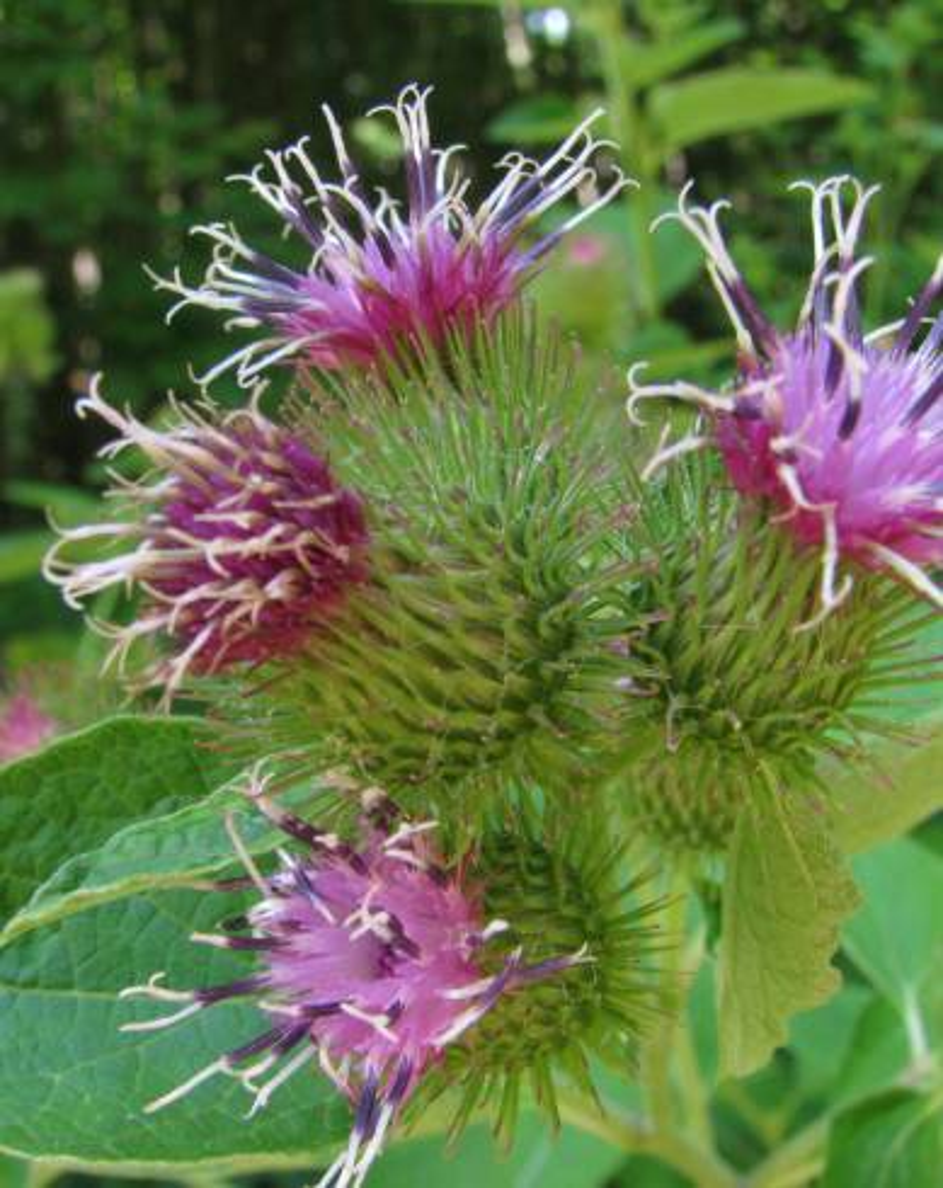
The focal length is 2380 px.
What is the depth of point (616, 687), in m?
0.12
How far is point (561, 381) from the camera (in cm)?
12.3
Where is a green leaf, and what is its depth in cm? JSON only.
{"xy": [776, 924], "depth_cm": 11.3}
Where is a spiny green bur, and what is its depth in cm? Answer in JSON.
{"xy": [461, 580], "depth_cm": 11.5}
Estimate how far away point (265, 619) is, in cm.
11.1
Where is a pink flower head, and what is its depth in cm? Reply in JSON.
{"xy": [384, 250], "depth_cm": 12.8}
